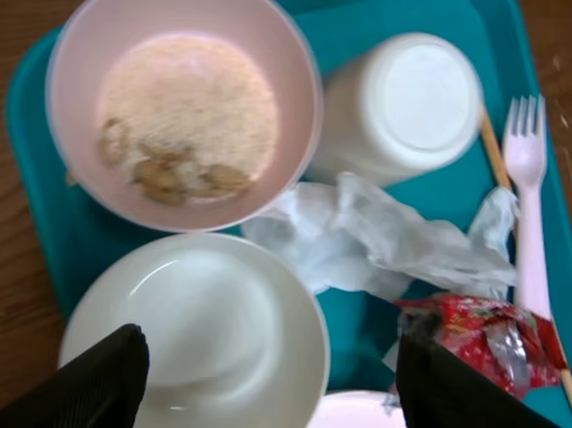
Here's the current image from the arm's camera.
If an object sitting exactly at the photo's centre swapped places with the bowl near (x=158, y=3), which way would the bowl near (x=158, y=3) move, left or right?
right
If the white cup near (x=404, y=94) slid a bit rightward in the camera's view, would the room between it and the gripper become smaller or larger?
larger
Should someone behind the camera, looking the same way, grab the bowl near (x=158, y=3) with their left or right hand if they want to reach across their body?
right
